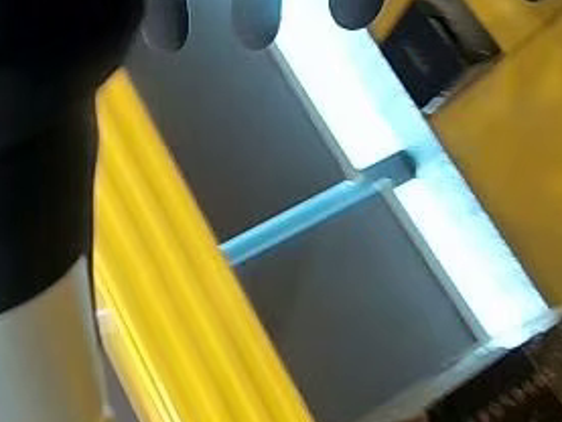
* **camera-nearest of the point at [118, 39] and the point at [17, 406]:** the point at [118, 39]
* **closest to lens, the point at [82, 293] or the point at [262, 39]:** the point at [82, 293]
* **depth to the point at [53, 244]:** 7 cm
